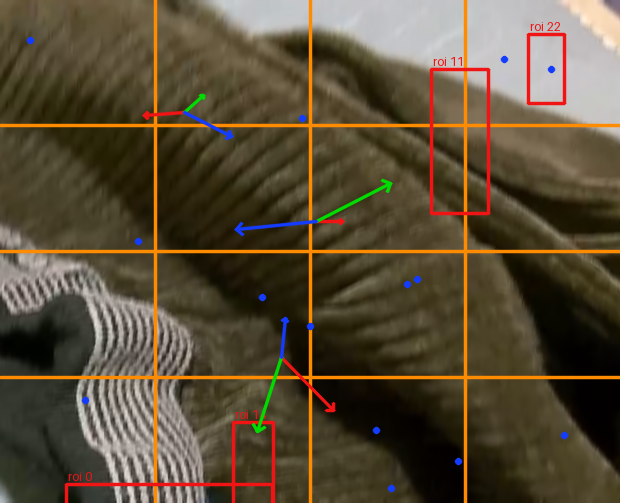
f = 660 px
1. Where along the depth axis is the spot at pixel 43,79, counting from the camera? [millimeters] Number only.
217
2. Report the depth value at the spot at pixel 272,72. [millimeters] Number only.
233
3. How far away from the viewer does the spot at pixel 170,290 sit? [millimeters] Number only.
213
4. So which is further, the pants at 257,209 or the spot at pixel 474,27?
spot at pixel 474,27
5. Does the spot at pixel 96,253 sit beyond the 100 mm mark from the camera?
Yes.
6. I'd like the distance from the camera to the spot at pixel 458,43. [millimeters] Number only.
650
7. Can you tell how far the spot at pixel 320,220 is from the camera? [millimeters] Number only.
211
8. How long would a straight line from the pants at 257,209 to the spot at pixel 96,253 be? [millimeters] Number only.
55
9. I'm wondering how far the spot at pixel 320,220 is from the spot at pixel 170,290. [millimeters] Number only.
54
